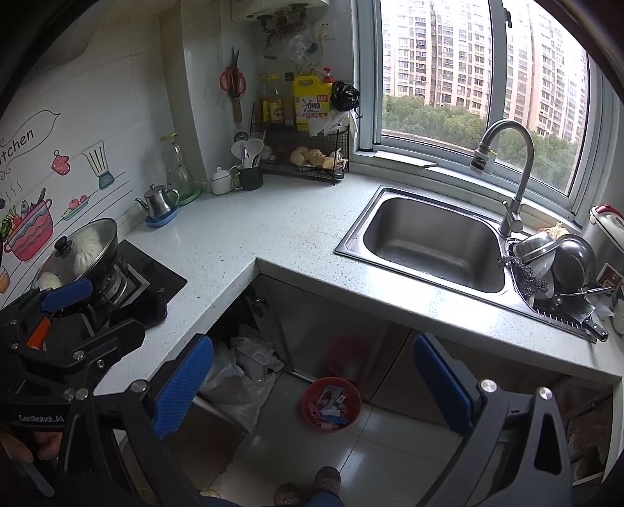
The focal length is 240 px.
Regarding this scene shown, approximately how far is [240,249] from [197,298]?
0.162m

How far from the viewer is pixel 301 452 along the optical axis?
789 mm

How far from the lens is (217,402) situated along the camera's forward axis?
764 millimetres

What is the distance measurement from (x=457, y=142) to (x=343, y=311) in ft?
2.536

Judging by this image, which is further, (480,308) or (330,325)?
(330,325)

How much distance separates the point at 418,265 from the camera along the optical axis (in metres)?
0.756

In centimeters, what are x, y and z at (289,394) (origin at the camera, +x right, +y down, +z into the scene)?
(-11.5, 59.9, 98.6)

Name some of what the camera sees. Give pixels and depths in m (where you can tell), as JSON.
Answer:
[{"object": "red bin", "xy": [330, 403], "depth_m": 0.860}, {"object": "crumpled plastic bag", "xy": [244, 374]}]

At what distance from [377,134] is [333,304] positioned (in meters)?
0.690

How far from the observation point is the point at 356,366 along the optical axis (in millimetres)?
687

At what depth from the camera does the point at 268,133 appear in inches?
34.07

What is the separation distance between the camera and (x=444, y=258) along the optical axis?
765 mm

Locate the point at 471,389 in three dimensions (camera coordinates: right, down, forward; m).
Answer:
(0.056, 0.044, 0.063)

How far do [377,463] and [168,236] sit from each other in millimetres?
1175

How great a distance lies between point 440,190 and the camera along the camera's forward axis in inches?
28.96

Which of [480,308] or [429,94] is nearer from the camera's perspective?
[480,308]

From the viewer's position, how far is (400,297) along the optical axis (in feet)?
1.384

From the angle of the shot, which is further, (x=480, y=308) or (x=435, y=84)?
(x=435, y=84)
